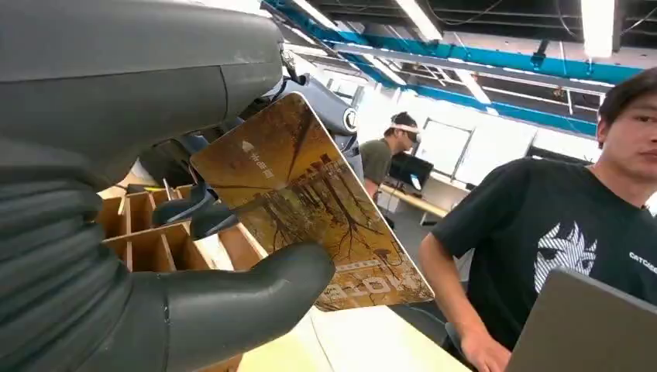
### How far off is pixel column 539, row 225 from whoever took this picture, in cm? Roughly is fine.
~70 centimeters.

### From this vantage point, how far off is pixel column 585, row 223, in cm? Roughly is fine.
~68 centimeters.

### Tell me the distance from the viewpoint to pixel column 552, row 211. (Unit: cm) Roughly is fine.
~70 centimeters.

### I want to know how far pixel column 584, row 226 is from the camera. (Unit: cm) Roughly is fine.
~68 centimeters.

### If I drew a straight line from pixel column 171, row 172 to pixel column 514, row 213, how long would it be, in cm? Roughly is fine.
~74 centimeters.

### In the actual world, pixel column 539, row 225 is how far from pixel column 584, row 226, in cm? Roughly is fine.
~8 centimeters.

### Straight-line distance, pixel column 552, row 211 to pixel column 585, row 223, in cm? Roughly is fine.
~6 centimeters.

